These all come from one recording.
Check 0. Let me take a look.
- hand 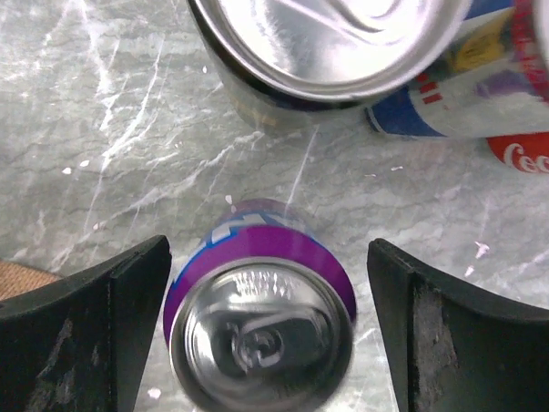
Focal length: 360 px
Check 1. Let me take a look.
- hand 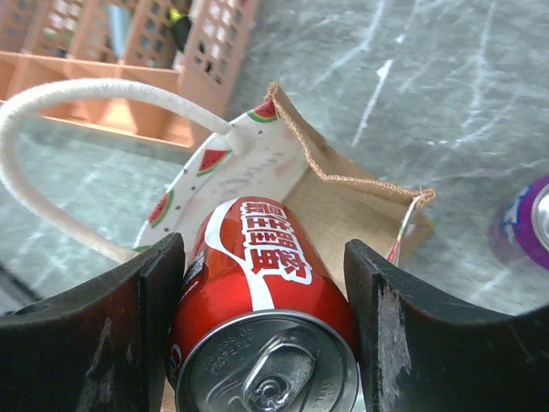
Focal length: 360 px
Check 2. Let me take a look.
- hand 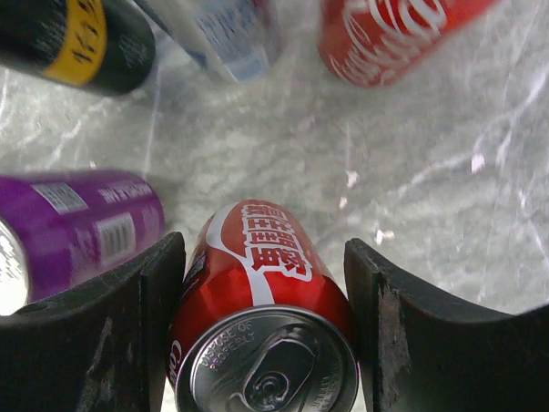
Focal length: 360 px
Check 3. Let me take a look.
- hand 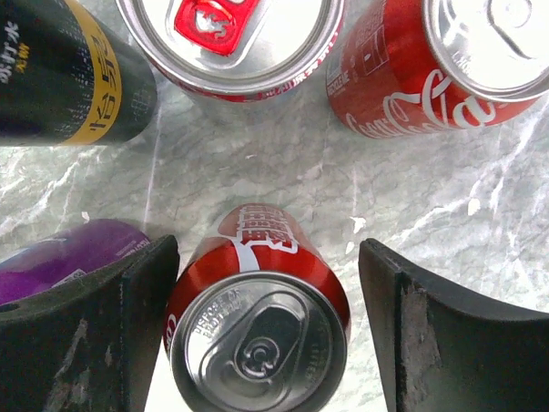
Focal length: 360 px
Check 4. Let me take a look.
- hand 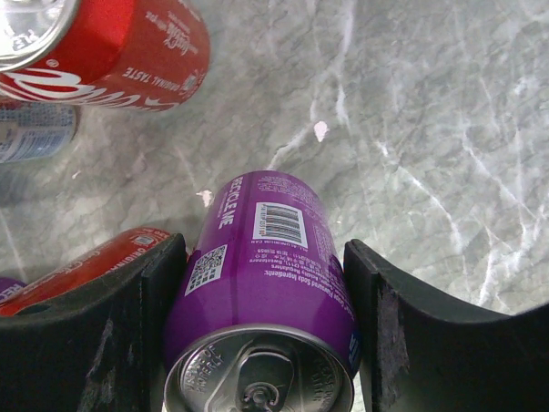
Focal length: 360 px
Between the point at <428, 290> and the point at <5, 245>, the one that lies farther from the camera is the point at <5, 245>.
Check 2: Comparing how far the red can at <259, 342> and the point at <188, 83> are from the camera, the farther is the point at <188, 83>.
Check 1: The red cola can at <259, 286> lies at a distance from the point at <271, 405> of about 32 mm.
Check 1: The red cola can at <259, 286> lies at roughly 103 mm from the camera.
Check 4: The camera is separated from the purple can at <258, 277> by 101 mm.
